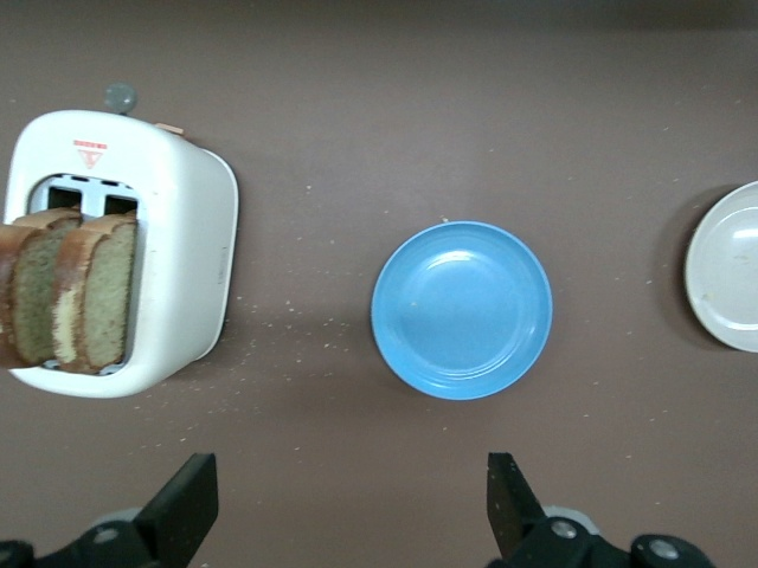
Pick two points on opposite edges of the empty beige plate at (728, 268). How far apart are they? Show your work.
True size ≈ 16.2 cm
Edge pixels: (720, 199), (720, 341)
Apparent size = 341 − 199 = 142 px
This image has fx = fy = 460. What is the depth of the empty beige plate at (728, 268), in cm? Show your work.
Distance from the camera = focal length × true size ÷ apparent size = 460 × 16.2 ÷ 142 = 52.5 cm
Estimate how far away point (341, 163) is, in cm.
50.4
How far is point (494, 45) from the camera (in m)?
0.499
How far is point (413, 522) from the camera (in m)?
0.552
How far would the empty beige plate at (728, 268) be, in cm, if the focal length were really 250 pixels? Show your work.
Distance from the camera = focal length × true size ÷ apparent size = 250 × 16.2 ÷ 142 = 28.5 cm
